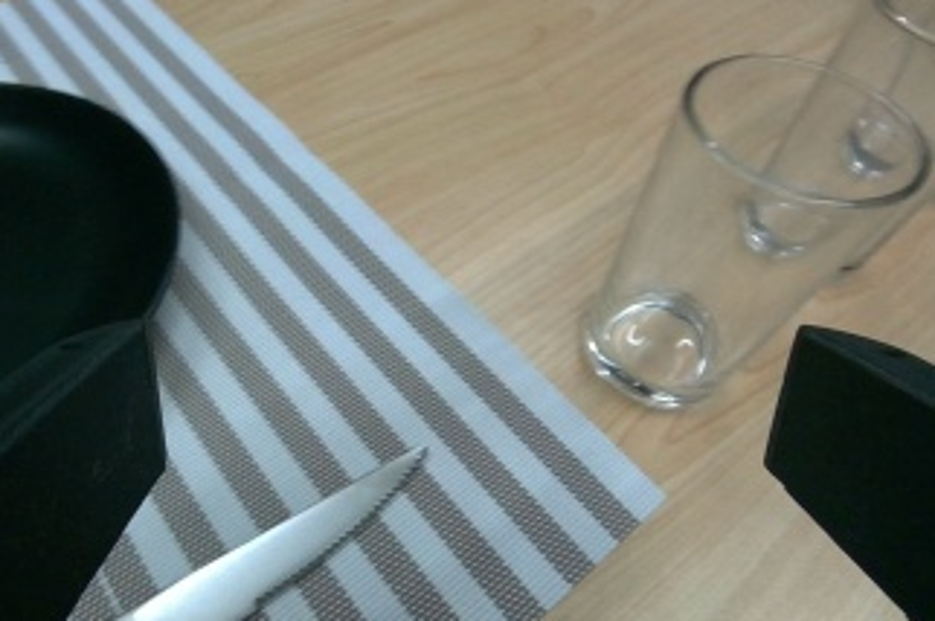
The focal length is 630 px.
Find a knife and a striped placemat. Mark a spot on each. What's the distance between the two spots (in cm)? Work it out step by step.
Knife: at (216, 596), depth: about 18.8 cm
Striped placemat: at (335, 364), depth: about 24.3 cm
Offset in the image plane: about 7.3 cm
Depth offset = 24.3 - 18.8 = 5.5 cm
Distance = sqrt(offset in the image plane^2 + depth offset^2) = sqrt(7.3^2 + 5.5^2) = 9.1 cm
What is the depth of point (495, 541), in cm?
20.6
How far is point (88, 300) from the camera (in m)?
0.247
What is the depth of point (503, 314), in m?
0.261
